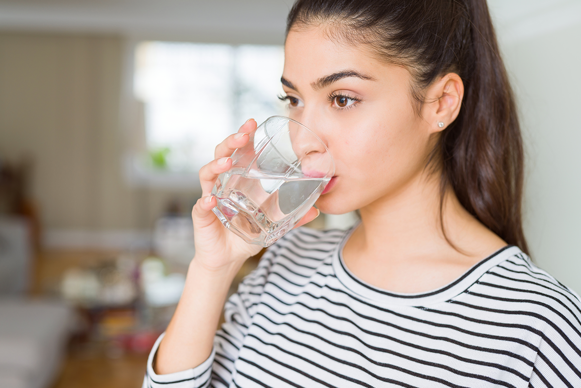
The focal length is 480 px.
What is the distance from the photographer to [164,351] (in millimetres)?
947

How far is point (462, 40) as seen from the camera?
2.92 feet

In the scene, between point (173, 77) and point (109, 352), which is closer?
point (109, 352)

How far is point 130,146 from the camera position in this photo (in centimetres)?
643

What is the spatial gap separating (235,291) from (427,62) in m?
3.19

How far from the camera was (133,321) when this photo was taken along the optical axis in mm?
3010

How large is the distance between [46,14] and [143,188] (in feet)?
8.13

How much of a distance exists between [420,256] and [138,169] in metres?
6.10

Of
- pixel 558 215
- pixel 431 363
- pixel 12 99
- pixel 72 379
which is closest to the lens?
pixel 431 363

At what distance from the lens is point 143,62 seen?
6492 millimetres

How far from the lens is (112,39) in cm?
636

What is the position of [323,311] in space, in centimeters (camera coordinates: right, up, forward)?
(6, -22, 91)

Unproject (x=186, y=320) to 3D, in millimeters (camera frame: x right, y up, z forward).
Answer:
(-203, -246, 939)

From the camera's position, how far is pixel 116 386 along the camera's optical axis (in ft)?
8.73

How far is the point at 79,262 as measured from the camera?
5.69m

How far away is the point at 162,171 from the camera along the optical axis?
652 centimetres

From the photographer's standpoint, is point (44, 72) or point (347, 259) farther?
point (44, 72)

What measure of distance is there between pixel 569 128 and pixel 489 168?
15 centimetres

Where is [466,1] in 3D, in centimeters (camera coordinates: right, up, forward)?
(33, 36, 90)

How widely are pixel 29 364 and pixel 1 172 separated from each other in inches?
173

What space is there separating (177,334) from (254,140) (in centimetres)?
43

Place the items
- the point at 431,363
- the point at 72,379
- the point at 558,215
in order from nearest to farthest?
1. the point at 431,363
2. the point at 558,215
3. the point at 72,379

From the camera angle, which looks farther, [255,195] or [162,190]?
[162,190]
